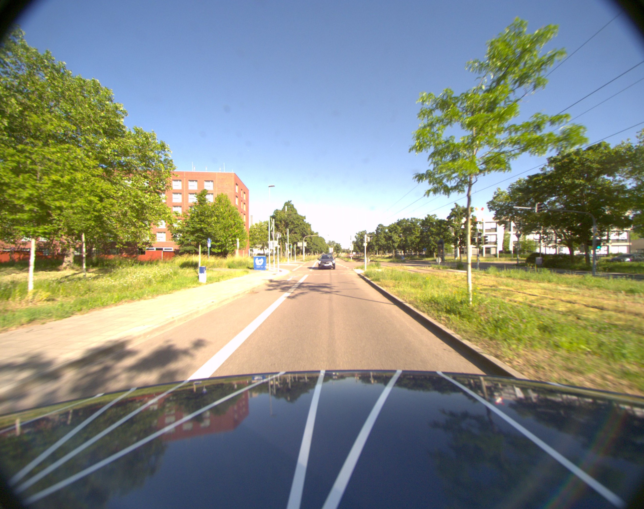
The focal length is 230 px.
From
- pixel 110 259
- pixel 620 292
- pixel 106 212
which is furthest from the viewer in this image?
pixel 110 259

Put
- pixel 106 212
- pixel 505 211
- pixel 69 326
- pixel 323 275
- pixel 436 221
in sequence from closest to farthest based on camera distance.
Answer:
pixel 69 326, pixel 106 212, pixel 323 275, pixel 505 211, pixel 436 221

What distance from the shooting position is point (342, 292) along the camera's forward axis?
9364mm

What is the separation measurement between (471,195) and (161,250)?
57675 mm

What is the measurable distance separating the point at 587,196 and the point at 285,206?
47.5 metres

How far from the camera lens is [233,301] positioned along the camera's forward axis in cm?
866

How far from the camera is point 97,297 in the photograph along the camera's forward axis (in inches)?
299

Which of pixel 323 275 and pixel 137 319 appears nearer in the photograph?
pixel 137 319

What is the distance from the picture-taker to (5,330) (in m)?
4.58

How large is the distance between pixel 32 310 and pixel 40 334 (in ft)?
10.1

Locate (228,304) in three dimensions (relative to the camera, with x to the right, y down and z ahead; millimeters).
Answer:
(-3462, 1713, 8259)

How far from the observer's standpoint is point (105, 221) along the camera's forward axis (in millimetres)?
14663

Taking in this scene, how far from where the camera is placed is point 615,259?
1226 inches

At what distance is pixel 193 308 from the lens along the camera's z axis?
280 inches

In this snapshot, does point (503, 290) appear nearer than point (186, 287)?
Yes

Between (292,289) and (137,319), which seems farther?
(292,289)

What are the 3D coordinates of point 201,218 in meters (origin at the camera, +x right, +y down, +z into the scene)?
(-7.79, -2.42, 14.41)

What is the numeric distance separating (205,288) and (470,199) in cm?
1125

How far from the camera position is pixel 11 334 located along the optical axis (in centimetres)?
453

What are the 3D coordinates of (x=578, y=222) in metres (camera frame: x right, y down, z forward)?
(30.35, -4.06, 26.91)

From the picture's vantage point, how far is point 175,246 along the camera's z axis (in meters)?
48.6

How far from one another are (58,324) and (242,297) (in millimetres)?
5168

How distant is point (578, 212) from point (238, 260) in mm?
35561
